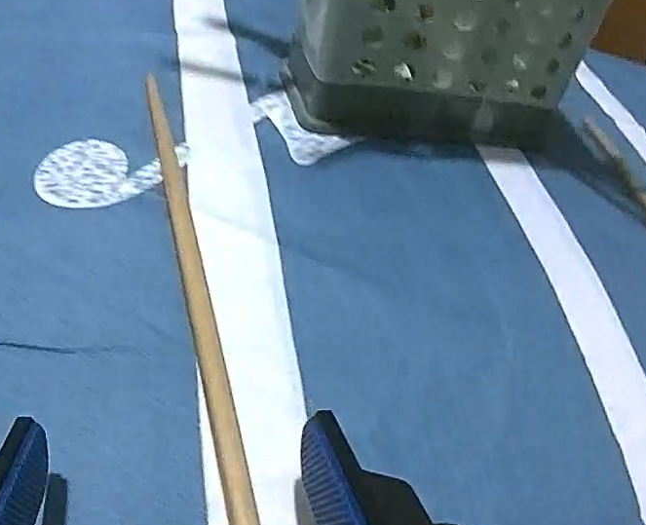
What's the depth to the spot at pixel [640, 422] in inches?
Answer: 7.2 inches
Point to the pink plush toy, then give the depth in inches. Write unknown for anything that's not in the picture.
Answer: unknown
What is the depth value of the spot at pixel [80, 191] in inches?
Answer: 7.5 inches
In three-dimensional space, how far apart are the spot at pixel [555, 458] and the blue striped tablecloth @ [3, 268] in inches? Write unknown for anything that's not in the picture.
Answer: 6.9 inches
